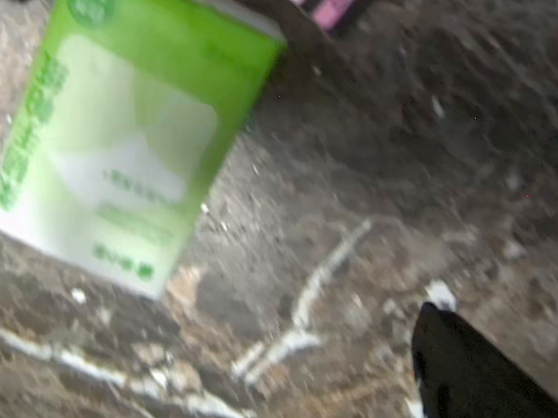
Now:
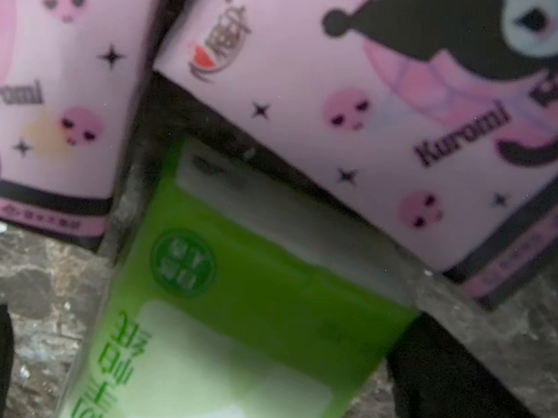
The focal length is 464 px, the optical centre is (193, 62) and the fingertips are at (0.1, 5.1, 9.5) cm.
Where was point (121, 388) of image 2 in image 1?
[44, 128]
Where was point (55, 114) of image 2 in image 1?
out of view
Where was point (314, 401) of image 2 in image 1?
[204, 125]
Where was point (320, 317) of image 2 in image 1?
[203, 37]
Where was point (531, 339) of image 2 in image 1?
[406, 134]
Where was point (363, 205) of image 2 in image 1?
out of view
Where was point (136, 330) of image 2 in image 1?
[56, 67]
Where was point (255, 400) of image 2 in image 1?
[156, 128]
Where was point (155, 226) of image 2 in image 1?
out of view
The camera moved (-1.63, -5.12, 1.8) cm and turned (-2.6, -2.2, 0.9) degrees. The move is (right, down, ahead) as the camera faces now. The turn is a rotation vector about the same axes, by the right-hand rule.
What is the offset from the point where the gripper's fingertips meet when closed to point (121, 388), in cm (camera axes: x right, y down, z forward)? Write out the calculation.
Same point in image 1: (44, 128)
Lens distortion: small
With the camera's turn undone = (44, 128) rotated by (2.6, 2.2, -0.9) degrees = (65, 108)
Shift in y = 108 − 388 = -280 px
Pixels from centre = 108 − 62 = 46 px
Depth = (focal length × move down − pixels from centre × move ahead) / shift = (464 × (-5.12) − 46 × 1.8) / (-280) = (-2375.68 − 82.8) / (-280) = -2458.48 / (-280) = 8.8 cm
Right of the camera ≈ -1.4 cm
Down from the camera ≈ 5.8 cm
From the fingertips = (right, down, depth) − fingertips = (-1.4, 5.8, 8.8) − (0.1, 5.1, 9.5) = (-1.5, 0.7, -0.7) cm
Between the fingers? yes
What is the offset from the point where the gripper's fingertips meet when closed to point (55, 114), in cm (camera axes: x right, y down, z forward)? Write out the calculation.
Same point in image 1: out of view, so can't triangulate
Depth by eye ≈ 7.8 cm
Right of the camera = (x − centre x) × depth / focal length = (55 − 193) × 7.8 / 464 = -2.3 cm
Down from the camera = (y − centre y) × depth / focal length = (114 − 62) × 7.8 / 464 = 0.9 cm
From the fingertips = (right, down, depth) − fingertips = (-2.3, 0.9, 7.8) − (0.1, 5.1, 9.5) = (-2.4, -4.2, -1.7) cm
Between the fingers? no
